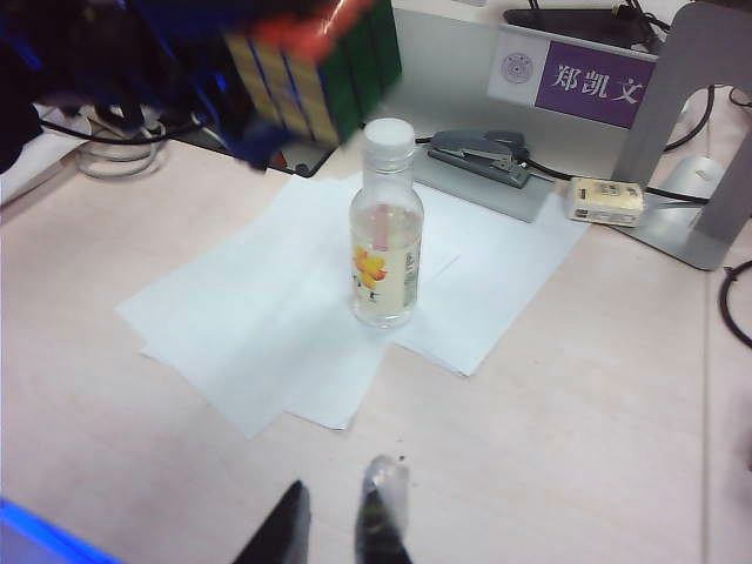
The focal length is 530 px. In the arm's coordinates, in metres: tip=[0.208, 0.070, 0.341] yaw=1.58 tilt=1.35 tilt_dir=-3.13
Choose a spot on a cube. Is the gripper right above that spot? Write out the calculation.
Cube: at (308, 73)
Spot straight below the gripper: below the picture
Offset right in the picture ≈ -0.028 m
Offset up in the picture ≈ 0.187 m
Picture right, in the arm's axes = (cos(yaw), sin(yaw)) = (cos(1.58), sin(1.58)) = (-0.009, 1.000)
Picture up, in the arm's axes = (-sin(yaw), cos(yaw)) = (-1.000, -0.009)
Move = offset right × picture right + offset up × picture up = -0.028 × (-0.009, 1.000) + 0.187 × (-1.000, -0.009) = (-0.187, -0.030) m
Goal = tip + move = (0.208, 0.070) + (-0.187, -0.030) = (0.021, 0.040) m
Length of the move = √((-0.187)² + (-0.030)²) = 0.189 m
Lined up (within 0.02 m)? 0.189 ≥ 0.02, so no
